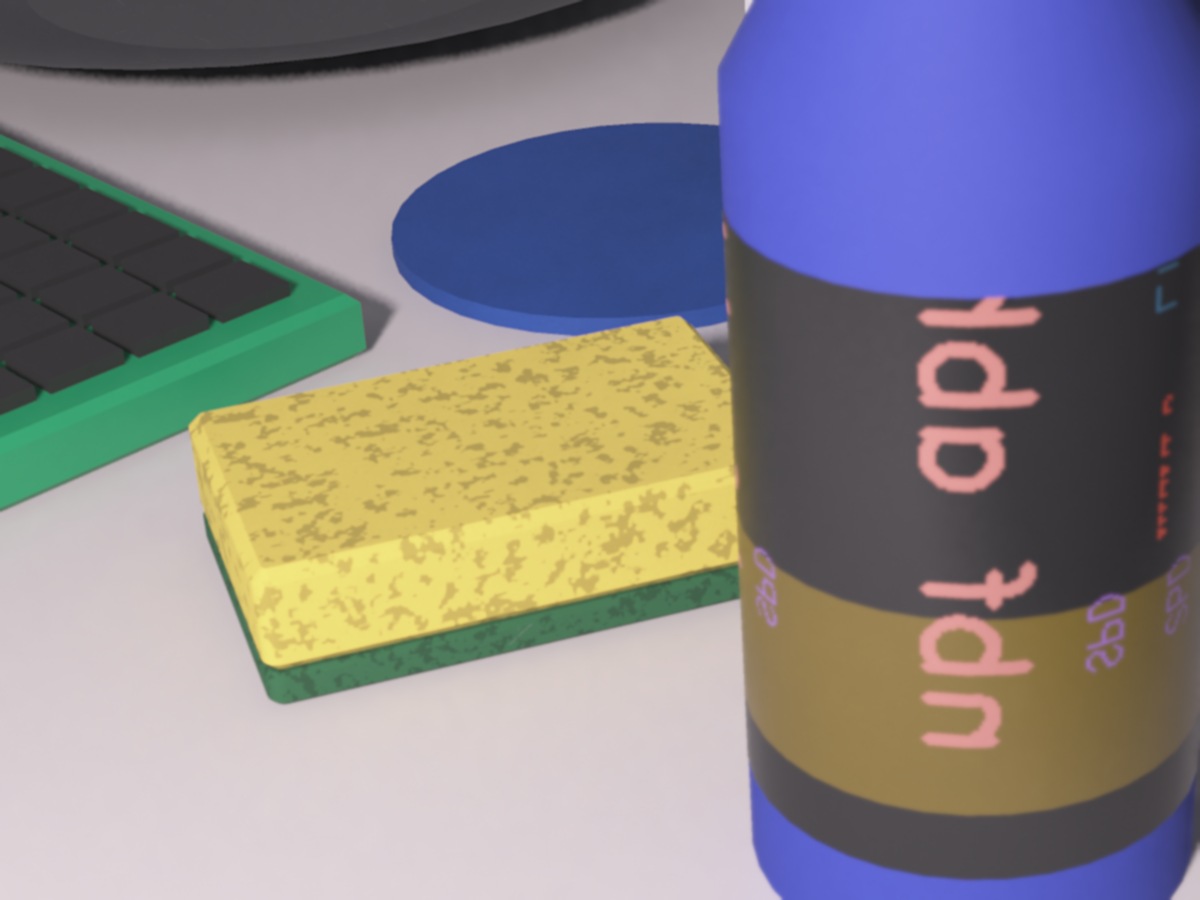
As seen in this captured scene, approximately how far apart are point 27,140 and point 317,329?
160 mm

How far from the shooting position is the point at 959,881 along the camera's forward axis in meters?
0.33

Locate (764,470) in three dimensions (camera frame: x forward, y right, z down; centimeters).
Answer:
(31.7, 2.0, 0.3)

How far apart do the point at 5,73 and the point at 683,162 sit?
19.8cm

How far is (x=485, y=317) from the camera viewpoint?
51.2cm

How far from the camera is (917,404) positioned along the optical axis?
11.63 inches

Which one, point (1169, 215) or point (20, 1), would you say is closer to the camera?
point (1169, 215)

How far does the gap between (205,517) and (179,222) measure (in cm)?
11.0

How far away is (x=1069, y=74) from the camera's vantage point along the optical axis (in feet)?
0.92

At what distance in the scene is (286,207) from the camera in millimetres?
571

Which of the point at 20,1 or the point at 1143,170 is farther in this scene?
the point at 20,1

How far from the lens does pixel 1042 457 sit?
0.30m

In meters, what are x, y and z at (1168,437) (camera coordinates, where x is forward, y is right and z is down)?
(0.304, 0.067, -0.001)

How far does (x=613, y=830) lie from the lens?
0.36m

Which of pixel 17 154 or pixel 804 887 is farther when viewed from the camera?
pixel 17 154

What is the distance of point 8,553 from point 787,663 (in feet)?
0.57

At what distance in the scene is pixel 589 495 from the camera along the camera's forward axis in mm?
401
